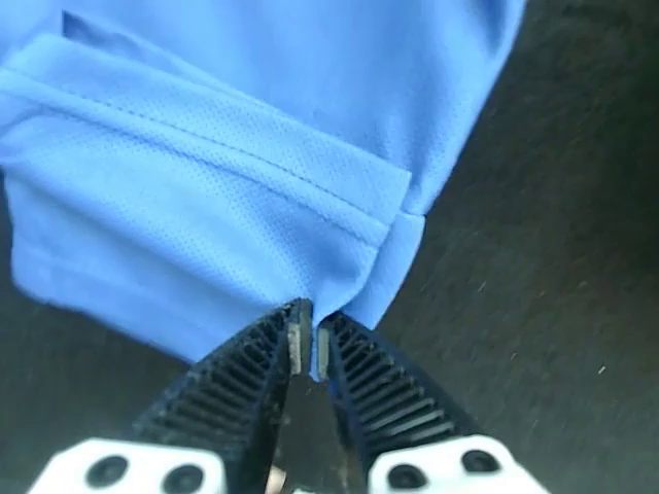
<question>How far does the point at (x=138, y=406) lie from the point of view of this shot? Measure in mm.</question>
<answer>That's 202 millimetres.</answer>
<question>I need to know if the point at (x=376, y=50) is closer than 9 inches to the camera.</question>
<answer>yes</answer>
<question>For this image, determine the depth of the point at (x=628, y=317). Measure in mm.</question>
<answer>Depth: 177 millimetres.</answer>
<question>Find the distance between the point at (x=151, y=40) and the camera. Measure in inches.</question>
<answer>Around 5.4 inches.</answer>
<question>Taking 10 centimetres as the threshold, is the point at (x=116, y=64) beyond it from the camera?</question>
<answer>yes</answer>
